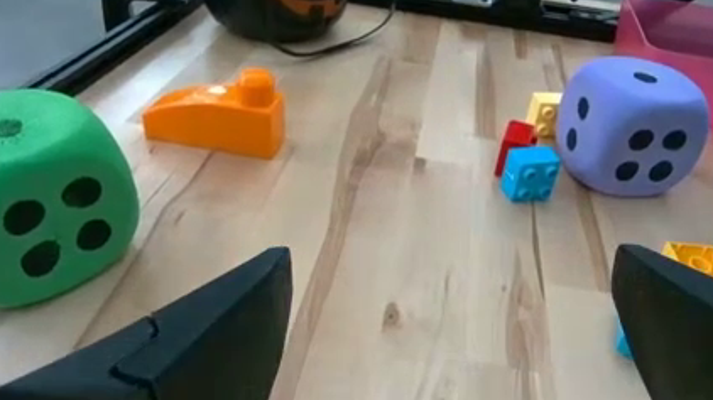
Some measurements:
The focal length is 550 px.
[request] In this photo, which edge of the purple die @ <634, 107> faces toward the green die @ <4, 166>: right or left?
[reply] left
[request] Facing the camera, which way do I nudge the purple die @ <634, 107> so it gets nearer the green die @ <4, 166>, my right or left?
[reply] right
